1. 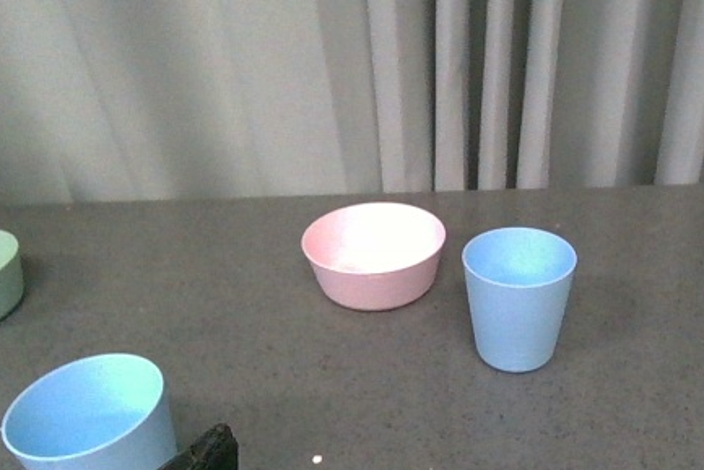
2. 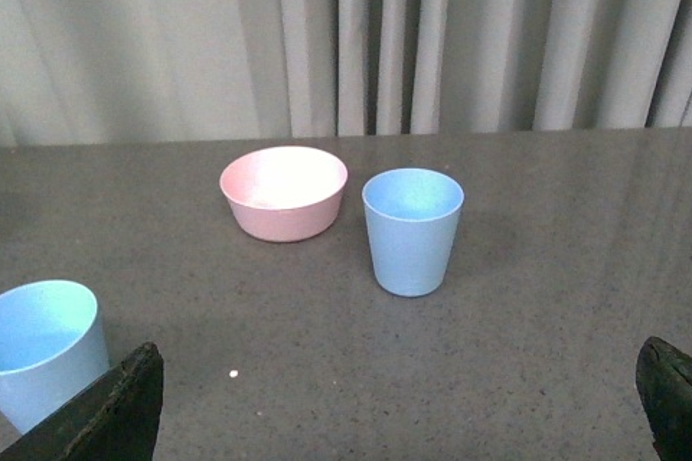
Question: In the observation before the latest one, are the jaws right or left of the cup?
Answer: right

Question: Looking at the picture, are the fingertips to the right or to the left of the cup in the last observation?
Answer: right

